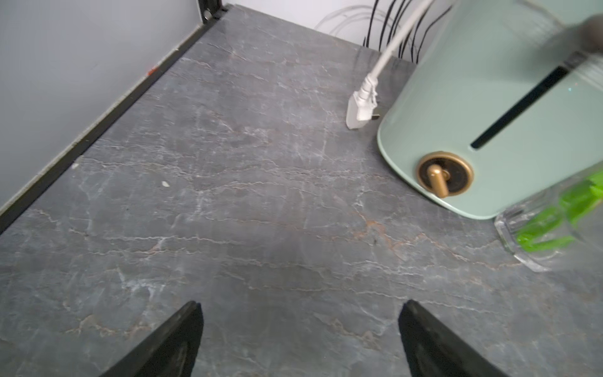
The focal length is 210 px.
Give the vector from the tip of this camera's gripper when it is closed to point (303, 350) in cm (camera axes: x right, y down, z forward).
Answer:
(0.3, 5.0, 4.7)

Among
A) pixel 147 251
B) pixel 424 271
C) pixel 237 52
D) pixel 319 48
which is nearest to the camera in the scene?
pixel 147 251

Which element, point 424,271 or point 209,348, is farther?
point 424,271

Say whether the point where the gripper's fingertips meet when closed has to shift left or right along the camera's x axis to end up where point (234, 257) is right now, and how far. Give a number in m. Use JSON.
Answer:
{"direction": "left", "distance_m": 0.050}

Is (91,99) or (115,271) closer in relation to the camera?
(115,271)

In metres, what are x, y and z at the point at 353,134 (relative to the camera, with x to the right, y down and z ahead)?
(0.063, -0.061, 0.243)

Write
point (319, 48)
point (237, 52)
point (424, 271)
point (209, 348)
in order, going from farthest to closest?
1. point (319, 48)
2. point (237, 52)
3. point (424, 271)
4. point (209, 348)

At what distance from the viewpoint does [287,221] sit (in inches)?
7.24

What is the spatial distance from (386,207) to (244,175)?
0.458ft

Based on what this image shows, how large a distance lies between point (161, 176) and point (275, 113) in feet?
0.43

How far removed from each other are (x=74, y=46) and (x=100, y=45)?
2.4cm

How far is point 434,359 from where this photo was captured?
7.1 cm

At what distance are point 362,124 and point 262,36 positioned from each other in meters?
0.21

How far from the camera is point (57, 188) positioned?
0.17m

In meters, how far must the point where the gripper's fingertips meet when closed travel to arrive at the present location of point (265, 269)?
0.07

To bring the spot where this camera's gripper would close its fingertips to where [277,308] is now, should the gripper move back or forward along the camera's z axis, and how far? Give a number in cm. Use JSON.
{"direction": "forward", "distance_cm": 5.6}

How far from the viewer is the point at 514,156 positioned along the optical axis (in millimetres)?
135

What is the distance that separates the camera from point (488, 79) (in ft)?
0.40

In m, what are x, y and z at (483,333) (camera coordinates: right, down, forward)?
(0.142, 0.103, 0.162)

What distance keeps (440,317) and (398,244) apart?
2.27 inches

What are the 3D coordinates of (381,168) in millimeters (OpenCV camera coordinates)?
(88, -22, 226)

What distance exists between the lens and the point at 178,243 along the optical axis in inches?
6.44

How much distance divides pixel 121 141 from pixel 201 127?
0.07m

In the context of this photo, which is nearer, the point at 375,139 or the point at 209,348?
the point at 209,348

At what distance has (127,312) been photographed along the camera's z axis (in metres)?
0.14

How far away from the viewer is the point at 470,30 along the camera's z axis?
4.70 inches

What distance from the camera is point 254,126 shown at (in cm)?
23.0
